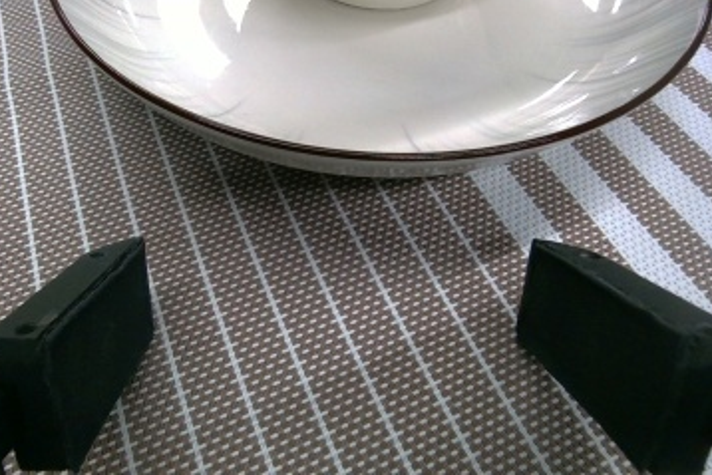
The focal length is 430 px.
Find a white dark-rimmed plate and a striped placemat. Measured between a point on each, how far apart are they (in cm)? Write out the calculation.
White dark-rimmed plate: at (392, 108), depth ≈ 12.1 cm
Striped placemat: at (293, 326), depth ≈ 9.9 cm
Difference in the image plane ≈ 6.3 cm
Depth difference = 12.1 − 9.9 = 2.2 cm
Distance = √(difference in the image plane² + depth difference²) = √(6.3² + 2.2²) = 6.7 cm
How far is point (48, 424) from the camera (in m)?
0.061
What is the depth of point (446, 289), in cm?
10.3
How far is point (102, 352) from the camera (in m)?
0.072
